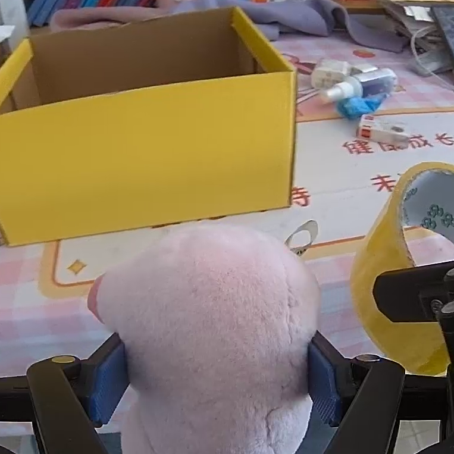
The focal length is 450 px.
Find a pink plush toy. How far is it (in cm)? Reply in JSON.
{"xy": [216, 332], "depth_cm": 12.0}
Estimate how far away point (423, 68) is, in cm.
56.9
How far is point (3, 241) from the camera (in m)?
0.345
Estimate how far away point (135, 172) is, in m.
0.312
